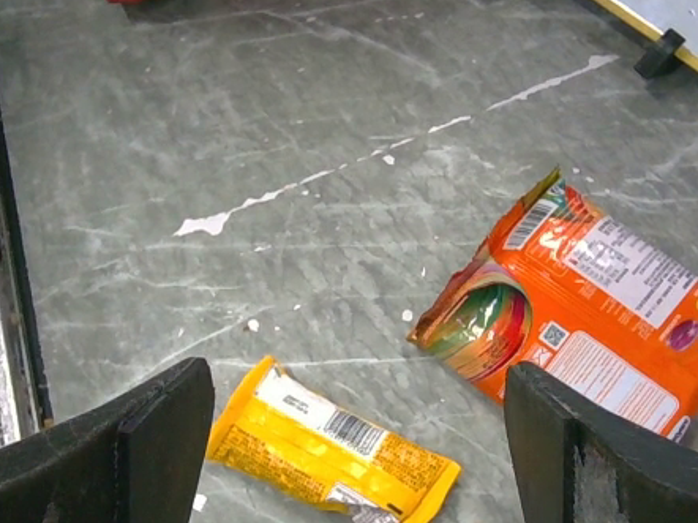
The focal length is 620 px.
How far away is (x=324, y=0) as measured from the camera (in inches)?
19.46

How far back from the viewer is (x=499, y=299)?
33.6 centimetres

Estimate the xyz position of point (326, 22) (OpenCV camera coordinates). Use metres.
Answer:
(-0.017, -0.181, 0.484)

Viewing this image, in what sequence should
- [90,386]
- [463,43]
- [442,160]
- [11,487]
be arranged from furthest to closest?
[463,43] → [442,160] → [90,386] → [11,487]

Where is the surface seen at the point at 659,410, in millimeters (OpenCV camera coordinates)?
(156, 74, 299)

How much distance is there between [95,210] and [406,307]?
0.230 meters

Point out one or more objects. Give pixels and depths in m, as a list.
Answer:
- yellow pack [330, 460]: 0.320 m
- orange packet [583, 318]: 0.319 m

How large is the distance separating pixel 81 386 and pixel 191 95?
22.3cm

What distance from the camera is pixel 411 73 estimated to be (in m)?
0.451

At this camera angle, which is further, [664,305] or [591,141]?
[591,141]

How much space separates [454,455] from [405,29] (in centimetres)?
31.1

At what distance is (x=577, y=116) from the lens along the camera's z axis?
1.359 feet

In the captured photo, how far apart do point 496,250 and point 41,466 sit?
30.1 centimetres

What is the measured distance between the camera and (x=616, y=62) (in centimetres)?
42.8

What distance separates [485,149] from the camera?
414 millimetres

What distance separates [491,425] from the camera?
33.7 centimetres

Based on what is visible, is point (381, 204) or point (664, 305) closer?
point (664, 305)

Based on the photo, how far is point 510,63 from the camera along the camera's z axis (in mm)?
441
